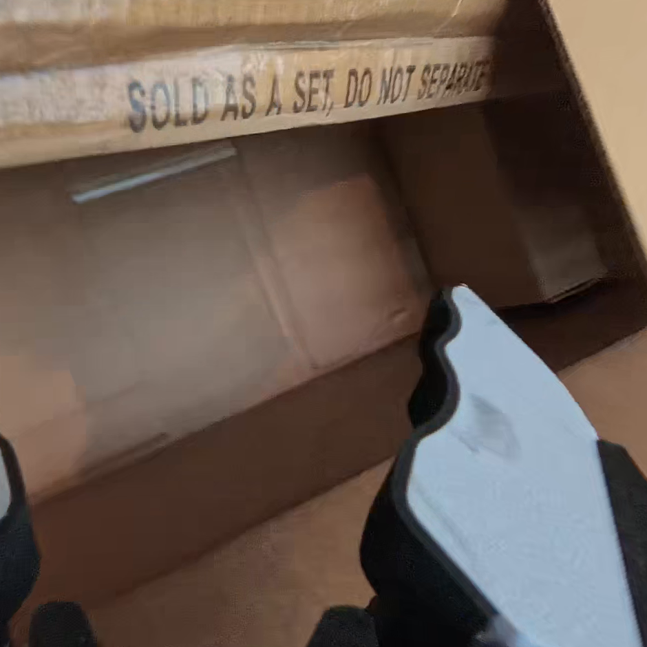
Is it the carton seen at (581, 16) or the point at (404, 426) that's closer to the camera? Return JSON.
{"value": "carton seen at (581, 16)"}
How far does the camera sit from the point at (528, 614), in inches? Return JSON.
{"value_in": 2.7}
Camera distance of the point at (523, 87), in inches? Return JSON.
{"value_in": 12.2}
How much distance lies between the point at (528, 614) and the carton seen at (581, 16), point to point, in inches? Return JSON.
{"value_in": 10.8}
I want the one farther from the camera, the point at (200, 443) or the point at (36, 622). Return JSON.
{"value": "point at (200, 443)"}
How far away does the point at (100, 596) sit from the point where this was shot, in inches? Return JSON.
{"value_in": 7.9}
